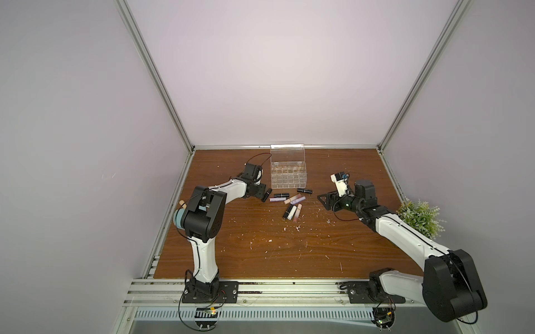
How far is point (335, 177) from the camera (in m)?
0.79
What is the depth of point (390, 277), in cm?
60.2
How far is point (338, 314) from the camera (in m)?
0.71
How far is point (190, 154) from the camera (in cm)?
126.6
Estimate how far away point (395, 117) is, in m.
1.09
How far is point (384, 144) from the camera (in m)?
1.22
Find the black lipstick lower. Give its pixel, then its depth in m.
(289, 206), 0.967 m
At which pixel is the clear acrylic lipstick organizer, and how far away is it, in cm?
(288, 166), 108.3 cm
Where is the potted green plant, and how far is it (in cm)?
(423, 216), 74.7 cm
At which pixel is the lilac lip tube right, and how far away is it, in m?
(301, 199), 0.991 m
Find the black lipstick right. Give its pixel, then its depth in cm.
(299, 189), 103.0 cm
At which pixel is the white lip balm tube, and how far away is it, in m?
(292, 210), 0.953 m
